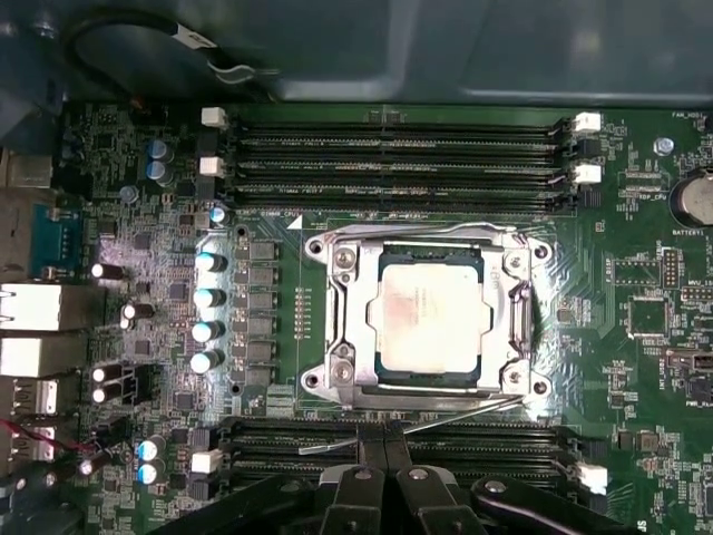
<question>How far away from the viewer does the surface at (583,509) sit?</question>
<answer>9.8 cm</answer>
<question>How far away from the viewer does the surface at (252,422) sit?</question>
<answer>17.9 cm</answer>
<question>How far away from the viewer does the thin locking lever at (446,419) sit?</question>
<answer>18.1 cm</answer>
<question>How far away from the viewer does the cpu cover at (343,302) sit?</question>
<answer>18.0 cm</answer>
